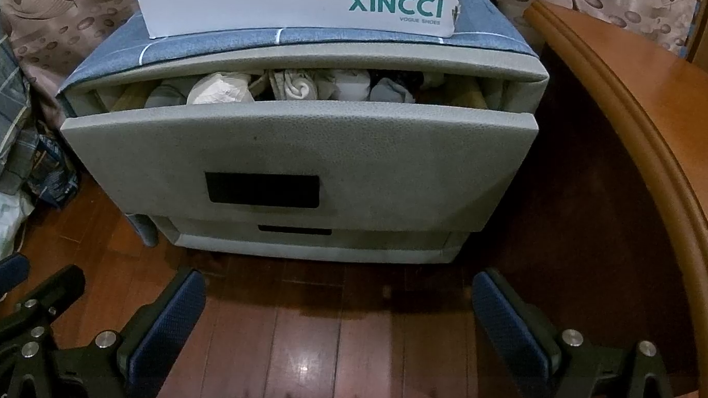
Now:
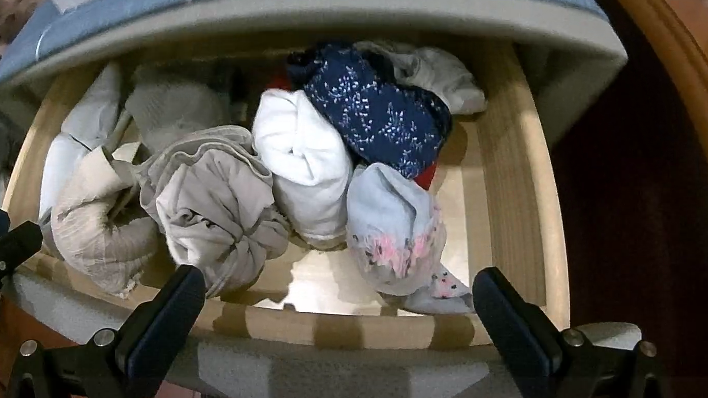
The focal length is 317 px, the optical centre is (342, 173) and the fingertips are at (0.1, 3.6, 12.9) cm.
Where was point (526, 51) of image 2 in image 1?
[487, 87]
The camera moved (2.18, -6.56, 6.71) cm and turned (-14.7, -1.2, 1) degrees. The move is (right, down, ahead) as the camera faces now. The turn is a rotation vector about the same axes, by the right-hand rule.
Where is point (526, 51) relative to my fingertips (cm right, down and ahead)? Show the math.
Same point in image 1: (487, 87)
Lens distortion: too large to triangulate
Estimated depth: about 16.9 cm
Right of the camera: about 11.9 cm
Down from the camera: about -7.9 cm
Offset = (right, down, depth) - fingertips = (11.9, -7.9, 16.9) - (0.1, 3.6, 12.9) = (11.8, -11.5, 4.0) cm
Is that point where the fingertips would close? no
